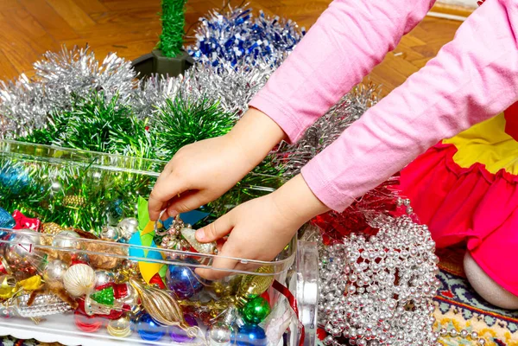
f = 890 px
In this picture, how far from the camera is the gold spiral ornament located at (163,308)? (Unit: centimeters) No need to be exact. 116 cm
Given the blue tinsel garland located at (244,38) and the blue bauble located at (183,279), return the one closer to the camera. the blue bauble
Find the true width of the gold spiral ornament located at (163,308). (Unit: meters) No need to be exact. 0.04 m
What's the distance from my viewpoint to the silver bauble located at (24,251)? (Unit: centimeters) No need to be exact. 115 cm
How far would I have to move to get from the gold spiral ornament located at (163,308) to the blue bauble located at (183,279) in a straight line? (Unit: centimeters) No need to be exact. 5 cm
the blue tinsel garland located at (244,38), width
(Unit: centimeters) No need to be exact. 10 cm
